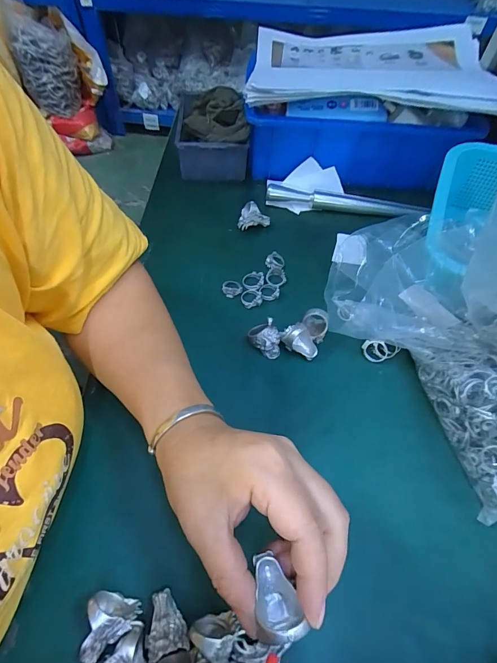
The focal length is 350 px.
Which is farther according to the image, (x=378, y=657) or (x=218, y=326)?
(x=218, y=326)

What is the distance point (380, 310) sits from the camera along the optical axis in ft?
1.103

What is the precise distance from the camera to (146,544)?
24.1cm

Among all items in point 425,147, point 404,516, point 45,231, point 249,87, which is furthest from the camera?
point 425,147

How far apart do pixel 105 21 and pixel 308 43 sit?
2326 millimetres

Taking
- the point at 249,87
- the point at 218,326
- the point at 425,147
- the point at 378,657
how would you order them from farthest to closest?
1. the point at 425,147
2. the point at 249,87
3. the point at 218,326
4. the point at 378,657

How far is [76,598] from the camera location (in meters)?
0.216

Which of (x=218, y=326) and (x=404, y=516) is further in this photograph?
(x=218, y=326)

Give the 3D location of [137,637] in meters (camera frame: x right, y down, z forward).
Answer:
(-0.067, 0.187, 0.196)

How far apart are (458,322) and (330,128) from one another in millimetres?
289

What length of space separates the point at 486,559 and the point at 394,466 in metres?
0.085

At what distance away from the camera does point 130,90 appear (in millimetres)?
2161

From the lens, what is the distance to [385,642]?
0.216m

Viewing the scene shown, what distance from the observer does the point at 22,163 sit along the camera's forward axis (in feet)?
0.553

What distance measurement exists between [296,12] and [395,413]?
6.917 feet

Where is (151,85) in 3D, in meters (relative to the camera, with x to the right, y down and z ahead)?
(-0.597, -1.494, 2.198)

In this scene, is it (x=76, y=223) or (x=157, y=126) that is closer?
(x=76, y=223)

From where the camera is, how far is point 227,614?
21.3 centimetres

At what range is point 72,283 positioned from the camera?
0.219 metres

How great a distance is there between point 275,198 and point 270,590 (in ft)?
1.402

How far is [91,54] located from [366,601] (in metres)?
2.579

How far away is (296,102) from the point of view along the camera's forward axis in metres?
0.433

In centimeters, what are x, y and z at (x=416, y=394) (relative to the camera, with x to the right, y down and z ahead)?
(15.6, 6.0, 32.6)
